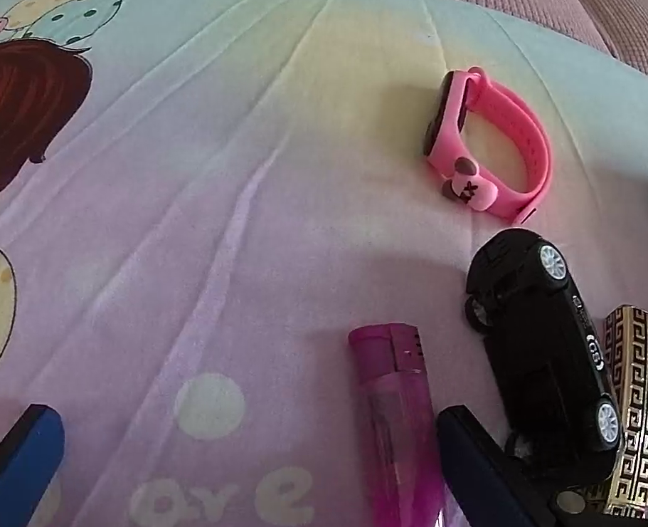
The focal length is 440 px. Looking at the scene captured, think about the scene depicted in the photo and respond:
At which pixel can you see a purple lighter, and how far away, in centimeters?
(402, 470), 10.0 centimeters

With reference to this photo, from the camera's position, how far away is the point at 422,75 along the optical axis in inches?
7.08

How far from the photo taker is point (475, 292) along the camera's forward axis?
127 millimetres

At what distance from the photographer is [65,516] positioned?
0.088 metres

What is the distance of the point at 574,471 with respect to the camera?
87 millimetres

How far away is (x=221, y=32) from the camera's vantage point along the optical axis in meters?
0.183

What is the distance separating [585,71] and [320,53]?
166 mm

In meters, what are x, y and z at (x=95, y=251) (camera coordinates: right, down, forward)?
(-0.071, -0.005, 0.124)

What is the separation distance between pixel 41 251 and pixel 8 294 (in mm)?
19

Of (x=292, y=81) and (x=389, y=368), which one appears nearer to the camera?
(x=389, y=368)

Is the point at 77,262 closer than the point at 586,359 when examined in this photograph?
No

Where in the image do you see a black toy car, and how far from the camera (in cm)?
(541, 350), 10.0 cm

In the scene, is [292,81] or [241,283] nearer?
[241,283]

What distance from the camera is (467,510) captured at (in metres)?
0.089

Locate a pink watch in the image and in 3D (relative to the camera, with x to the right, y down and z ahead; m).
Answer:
(489,146), at (0.068, -0.047, 0.164)

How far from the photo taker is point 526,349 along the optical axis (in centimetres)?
10.5

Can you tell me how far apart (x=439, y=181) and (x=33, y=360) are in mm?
147

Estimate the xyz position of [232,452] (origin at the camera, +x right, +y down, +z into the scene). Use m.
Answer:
(-0.023, 0.049, 0.104)

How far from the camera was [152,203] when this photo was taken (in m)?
0.134

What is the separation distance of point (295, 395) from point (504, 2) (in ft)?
1.077

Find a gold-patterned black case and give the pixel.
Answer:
(637, 406)
